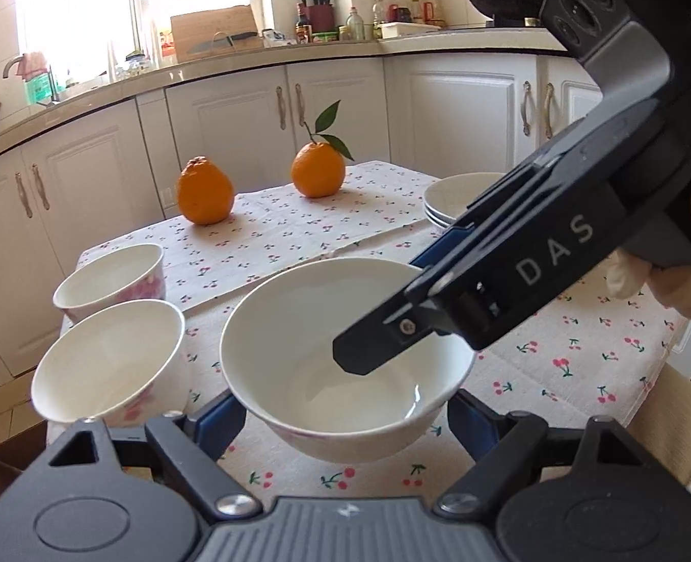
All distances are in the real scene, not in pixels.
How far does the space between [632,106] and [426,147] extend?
1225 mm

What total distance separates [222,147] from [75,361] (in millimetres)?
999

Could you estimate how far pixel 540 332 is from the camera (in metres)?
0.247

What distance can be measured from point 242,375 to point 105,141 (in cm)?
104.7

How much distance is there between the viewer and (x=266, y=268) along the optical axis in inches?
14.64

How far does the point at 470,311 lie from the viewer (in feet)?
0.269

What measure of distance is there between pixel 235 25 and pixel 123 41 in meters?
0.468

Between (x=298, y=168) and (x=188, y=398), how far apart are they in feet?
1.251

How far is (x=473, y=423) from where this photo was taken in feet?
0.375

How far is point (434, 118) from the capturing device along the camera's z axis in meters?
1.120

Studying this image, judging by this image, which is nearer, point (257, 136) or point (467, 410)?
point (467, 410)

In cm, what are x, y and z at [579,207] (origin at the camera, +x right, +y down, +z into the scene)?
(4.9, -1.6, 6.9)

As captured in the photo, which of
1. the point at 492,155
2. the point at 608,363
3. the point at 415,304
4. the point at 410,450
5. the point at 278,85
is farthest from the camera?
the point at 278,85

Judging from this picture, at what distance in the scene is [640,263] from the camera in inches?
4.57

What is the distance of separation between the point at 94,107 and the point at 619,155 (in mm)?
1114

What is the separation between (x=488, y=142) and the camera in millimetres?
974

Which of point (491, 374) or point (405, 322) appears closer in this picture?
point (405, 322)

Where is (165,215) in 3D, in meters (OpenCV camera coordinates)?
(-0.545, -0.205, 1.055)

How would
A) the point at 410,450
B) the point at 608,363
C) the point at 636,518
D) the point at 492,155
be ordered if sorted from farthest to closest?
the point at 492,155 → the point at 608,363 → the point at 410,450 → the point at 636,518

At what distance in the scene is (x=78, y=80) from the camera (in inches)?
42.70

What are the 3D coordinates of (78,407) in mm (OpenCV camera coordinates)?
(-165, 75, 182)

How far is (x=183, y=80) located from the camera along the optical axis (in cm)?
88.3

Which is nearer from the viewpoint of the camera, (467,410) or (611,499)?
(611,499)
